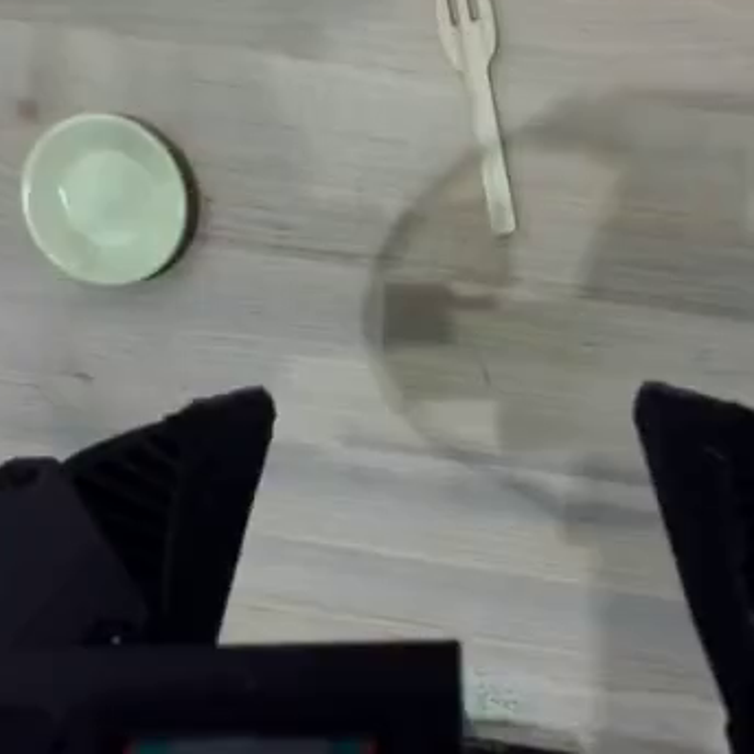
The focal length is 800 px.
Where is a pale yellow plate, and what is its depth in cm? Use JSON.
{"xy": [104, 196], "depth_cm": 38.2}
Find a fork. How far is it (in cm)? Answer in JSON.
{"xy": [465, 1], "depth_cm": 35.3}
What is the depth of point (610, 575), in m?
0.408
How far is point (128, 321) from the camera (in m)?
0.398
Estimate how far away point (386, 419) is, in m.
0.399
